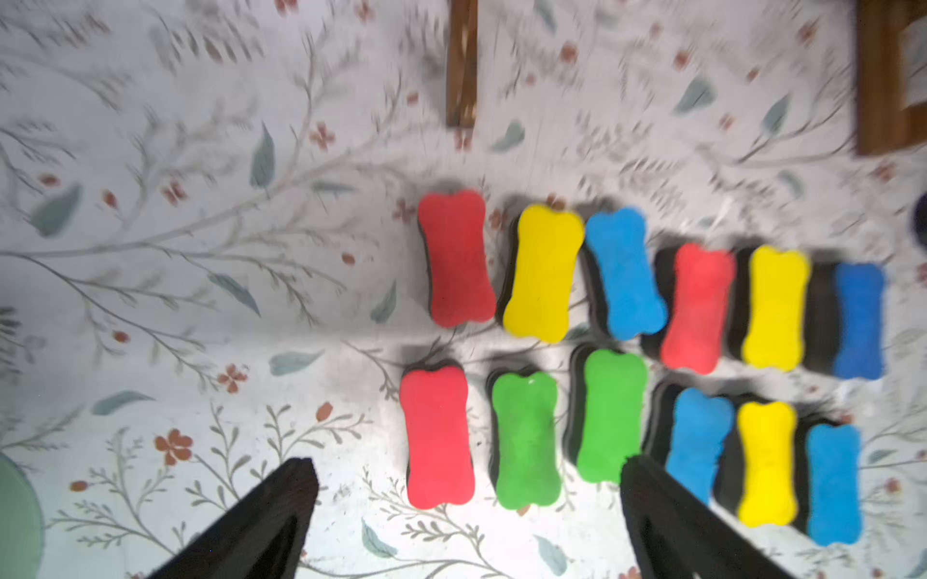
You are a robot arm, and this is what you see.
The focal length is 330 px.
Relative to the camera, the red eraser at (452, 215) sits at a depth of 17.6 cm.
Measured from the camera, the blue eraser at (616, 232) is 18.8 cm away.
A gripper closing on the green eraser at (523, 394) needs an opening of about 3.2 cm.
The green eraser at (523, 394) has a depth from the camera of 18.3 cm.
